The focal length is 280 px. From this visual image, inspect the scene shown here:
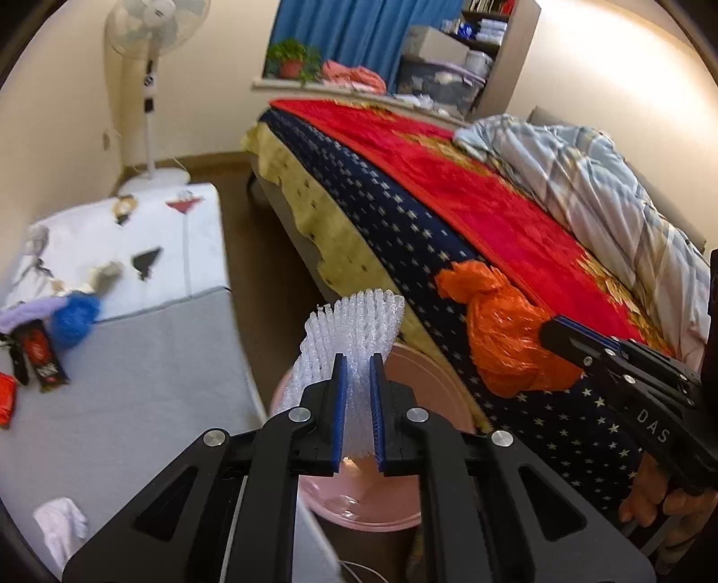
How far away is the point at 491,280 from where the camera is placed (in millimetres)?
161

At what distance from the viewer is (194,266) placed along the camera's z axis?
1.086 ft

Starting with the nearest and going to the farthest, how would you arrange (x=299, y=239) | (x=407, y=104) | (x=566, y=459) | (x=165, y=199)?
(x=566, y=459)
(x=165, y=199)
(x=299, y=239)
(x=407, y=104)

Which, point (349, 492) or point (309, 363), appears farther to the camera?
point (349, 492)

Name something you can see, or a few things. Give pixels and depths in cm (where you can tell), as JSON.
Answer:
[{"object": "round pink plastic bin", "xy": [431, 381], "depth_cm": 36.8}, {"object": "blue crumpled wrapper", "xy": [74, 321]}, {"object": "white bubbly foam sheet", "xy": [355, 328], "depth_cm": 14.4}, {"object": "crumpled orange plastic bag", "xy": [503, 341], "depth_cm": 14.2}]

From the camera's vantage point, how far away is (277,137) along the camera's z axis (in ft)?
2.383

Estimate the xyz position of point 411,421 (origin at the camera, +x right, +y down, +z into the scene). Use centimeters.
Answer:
(1.5, 3.7, 7.3)

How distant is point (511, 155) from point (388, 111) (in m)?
0.693

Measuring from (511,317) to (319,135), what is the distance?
0.581m

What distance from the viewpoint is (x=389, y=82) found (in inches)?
76.51

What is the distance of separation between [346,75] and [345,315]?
6.028 feet

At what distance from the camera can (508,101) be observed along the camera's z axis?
75.62 inches

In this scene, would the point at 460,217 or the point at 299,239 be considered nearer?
the point at 460,217

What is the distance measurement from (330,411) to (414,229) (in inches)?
12.47

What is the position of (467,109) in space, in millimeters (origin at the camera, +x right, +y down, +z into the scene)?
(951, -1617, 1908)

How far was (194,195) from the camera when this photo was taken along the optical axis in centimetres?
44.4

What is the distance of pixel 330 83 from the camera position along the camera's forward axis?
4.446 ft

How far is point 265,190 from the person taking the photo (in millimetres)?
904
